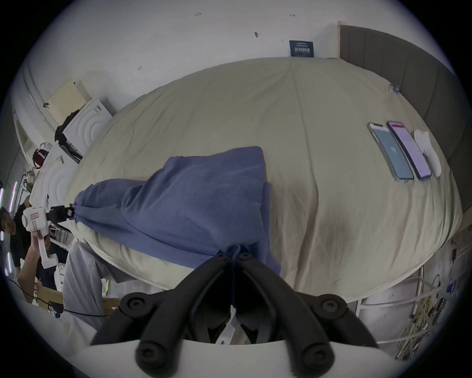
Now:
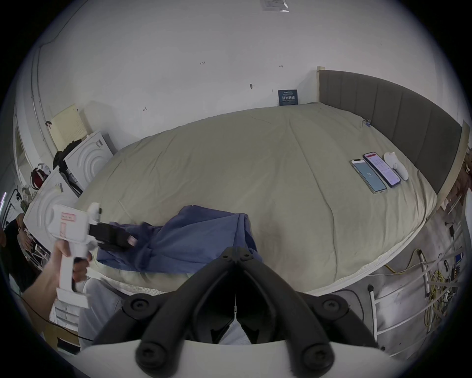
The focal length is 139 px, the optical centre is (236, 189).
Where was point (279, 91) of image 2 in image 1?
[291, 42]
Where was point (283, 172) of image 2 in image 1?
[259, 124]
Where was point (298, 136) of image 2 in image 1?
[299, 83]
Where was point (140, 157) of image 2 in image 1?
[128, 117]
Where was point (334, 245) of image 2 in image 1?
[303, 260]
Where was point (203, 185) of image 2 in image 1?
[162, 141]
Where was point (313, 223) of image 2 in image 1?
[278, 209]
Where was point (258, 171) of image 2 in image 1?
[226, 122]
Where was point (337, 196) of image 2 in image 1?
[336, 172]
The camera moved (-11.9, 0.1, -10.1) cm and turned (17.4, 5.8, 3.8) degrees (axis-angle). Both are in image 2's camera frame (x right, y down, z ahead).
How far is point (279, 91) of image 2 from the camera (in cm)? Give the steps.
Match in image 1: (291, 42)
Lens distortion: too large to triangulate
Depth by eye ≈ 96.3 cm
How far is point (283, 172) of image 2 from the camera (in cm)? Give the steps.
Match in image 1: (259, 124)
Lens distortion: too large to triangulate
Depth by eye ≈ 37.4 cm
